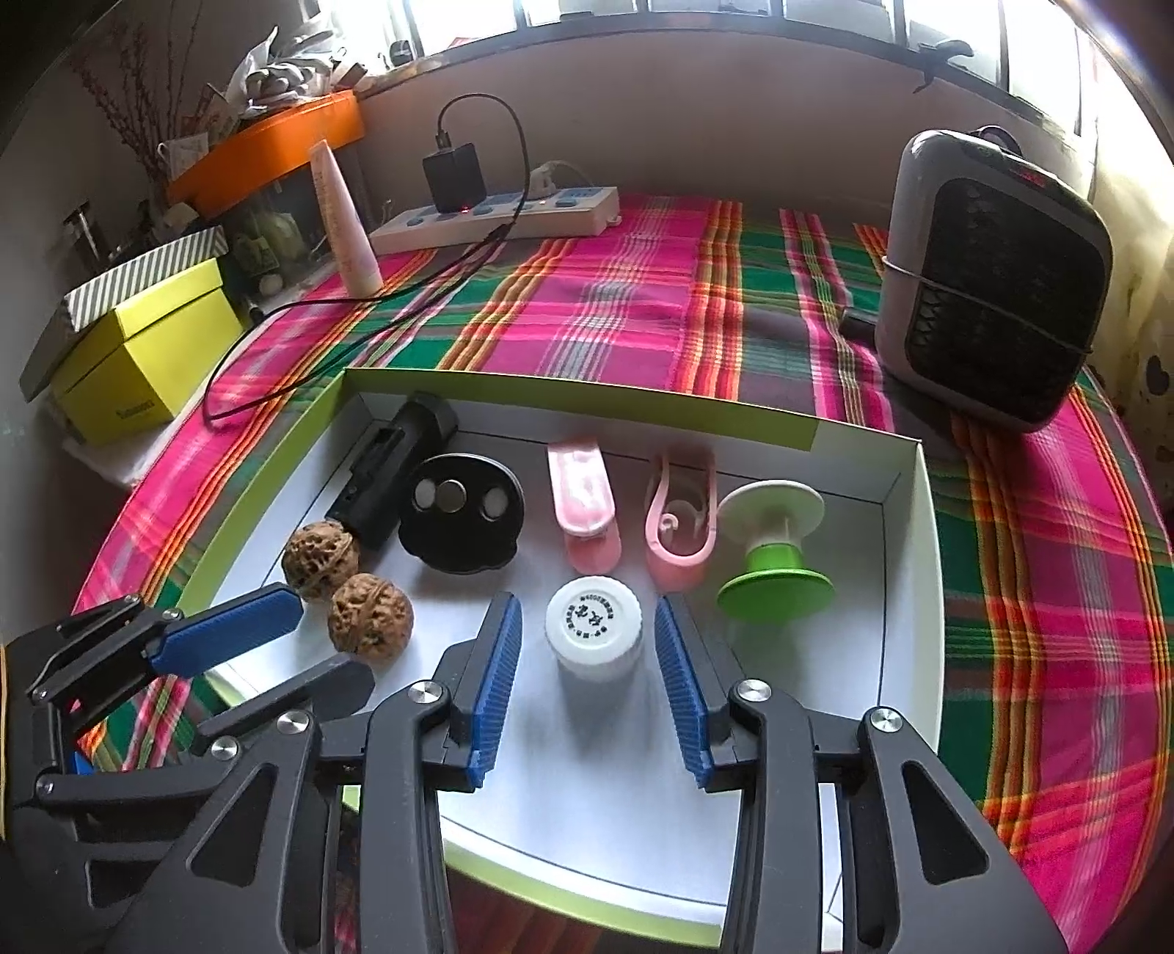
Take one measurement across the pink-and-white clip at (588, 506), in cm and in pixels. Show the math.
Actual span ≈ 1.7 cm
Endpoints: (555, 513), (614, 502)
Apparent span = √((614 − 555)² + (513 − 502)²) = 60 px
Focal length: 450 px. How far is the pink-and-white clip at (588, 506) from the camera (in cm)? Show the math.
Depth = focal length × actual span ÷ apparent span = 450 × 1.7 ÷ 60 = 12.8 cm
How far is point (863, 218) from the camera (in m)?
0.345
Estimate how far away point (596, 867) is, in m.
0.090
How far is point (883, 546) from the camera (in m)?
0.134
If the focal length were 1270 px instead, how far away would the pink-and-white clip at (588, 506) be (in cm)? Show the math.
Depth = focal length × actual span ÷ apparent span = 1270 × 1.7 ÷ 60 = 36.0 cm
